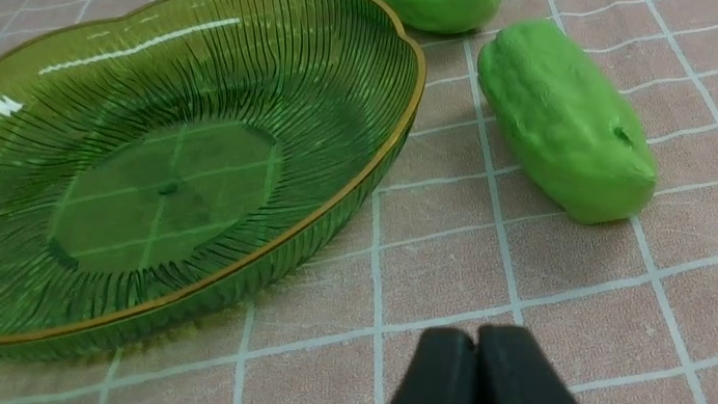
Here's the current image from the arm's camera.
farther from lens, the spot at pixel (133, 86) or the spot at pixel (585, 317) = spot at pixel (133, 86)
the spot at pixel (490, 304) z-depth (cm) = 32.6
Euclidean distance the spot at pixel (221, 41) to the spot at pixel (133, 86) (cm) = 5.0
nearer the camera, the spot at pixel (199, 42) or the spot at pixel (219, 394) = spot at pixel (219, 394)
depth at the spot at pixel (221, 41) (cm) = 48.5
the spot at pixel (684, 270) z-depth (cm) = 31.2
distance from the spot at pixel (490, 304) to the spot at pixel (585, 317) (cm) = 3.4
